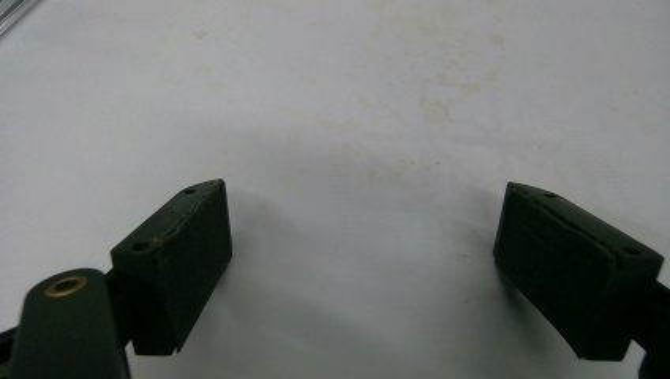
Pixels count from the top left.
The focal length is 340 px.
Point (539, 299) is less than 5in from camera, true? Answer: yes
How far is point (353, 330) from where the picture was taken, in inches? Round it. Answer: 4in
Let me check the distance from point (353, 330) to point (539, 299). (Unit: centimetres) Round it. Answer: 5cm
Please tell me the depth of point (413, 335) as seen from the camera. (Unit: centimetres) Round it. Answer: 10cm
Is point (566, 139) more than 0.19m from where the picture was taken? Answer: no
